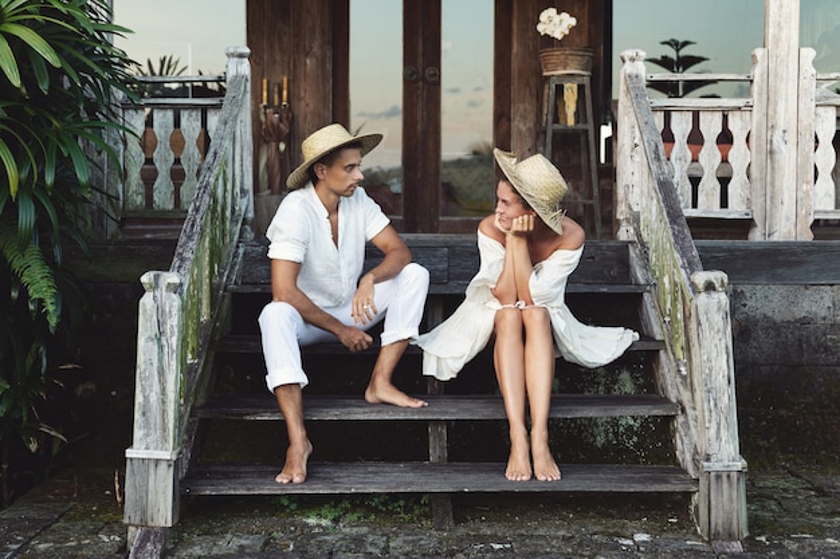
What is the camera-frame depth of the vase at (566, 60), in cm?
723.8
